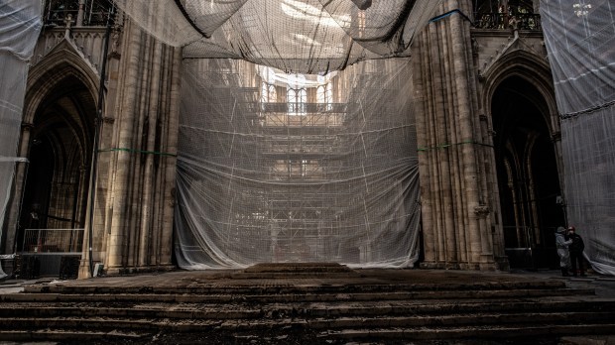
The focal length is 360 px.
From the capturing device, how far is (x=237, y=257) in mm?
12406

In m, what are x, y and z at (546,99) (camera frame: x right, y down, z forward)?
(9.69, -2.96, 14.78)

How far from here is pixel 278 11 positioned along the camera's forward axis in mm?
9102

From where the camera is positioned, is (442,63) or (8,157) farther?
(442,63)

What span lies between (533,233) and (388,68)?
1253 centimetres

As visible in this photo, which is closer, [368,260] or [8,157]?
[8,157]

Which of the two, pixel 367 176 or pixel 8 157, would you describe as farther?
pixel 367 176

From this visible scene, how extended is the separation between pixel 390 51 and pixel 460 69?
5.29 metres

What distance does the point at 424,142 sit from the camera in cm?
1324

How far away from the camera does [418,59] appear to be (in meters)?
13.9

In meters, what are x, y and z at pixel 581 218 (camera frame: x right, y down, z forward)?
(8.41, 1.41, 11.15)

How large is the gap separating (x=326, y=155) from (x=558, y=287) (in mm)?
8556

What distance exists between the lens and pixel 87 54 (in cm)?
1379

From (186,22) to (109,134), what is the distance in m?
6.81

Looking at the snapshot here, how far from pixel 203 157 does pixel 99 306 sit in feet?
28.3

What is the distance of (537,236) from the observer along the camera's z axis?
19.5 metres

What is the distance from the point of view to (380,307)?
4.52 meters

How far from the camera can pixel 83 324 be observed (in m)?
4.34

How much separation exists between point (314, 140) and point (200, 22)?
6895 millimetres

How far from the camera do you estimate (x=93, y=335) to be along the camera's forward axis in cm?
401

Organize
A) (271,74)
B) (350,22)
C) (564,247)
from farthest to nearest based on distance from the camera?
1. (271,74)
2. (564,247)
3. (350,22)

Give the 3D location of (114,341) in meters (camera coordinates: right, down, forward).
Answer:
(-2.07, 1.81, 3.90)

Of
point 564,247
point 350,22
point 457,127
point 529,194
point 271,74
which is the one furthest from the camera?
point 529,194
